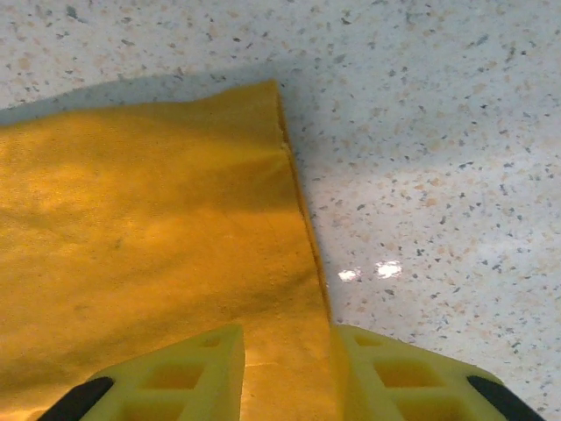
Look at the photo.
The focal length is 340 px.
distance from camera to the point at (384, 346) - 2.9 in
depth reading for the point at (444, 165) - 5.5 in
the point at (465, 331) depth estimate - 6.5 in
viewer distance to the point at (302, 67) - 5.1 in
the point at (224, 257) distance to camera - 5.9 in
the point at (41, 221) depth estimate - 5.6 in
